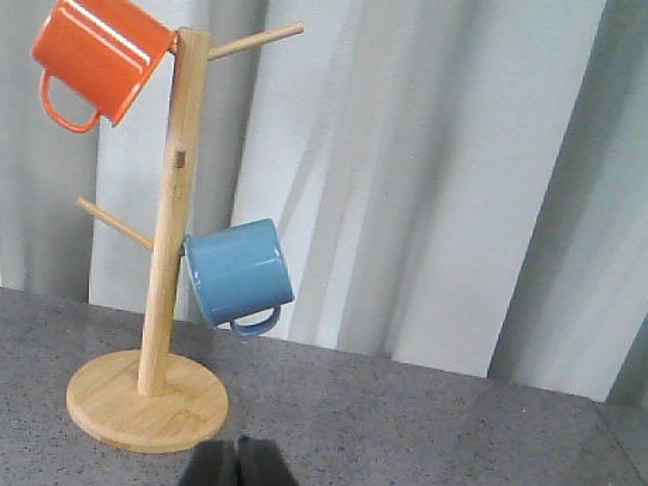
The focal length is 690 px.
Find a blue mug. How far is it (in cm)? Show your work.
Pixel: (236, 264)
Opposite edges: (195, 292), (286, 269)
Size in the image = √((286 - 195)² + (292 - 269)²) = 94 px
True size ≈ 6.8 cm
Depth = focal length × true size / size in the image = 690 × 6.8 / 94 = 49.9 cm
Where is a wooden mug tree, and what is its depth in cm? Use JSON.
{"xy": [148, 399], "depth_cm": 55.7}
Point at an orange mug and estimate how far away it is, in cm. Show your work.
Pixel: (102, 45)
Opposite edges: (42, 27), (138, 92)
Size in the image = √((138 - 42)² + (92 - 27)²) = 116 px
True size ≈ 7.3 cm
Depth = focal length × true size / size in the image = 690 × 7.3 / 116 = 43.4 cm
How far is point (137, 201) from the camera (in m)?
0.670
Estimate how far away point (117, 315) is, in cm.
69.1
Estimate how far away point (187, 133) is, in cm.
46.2
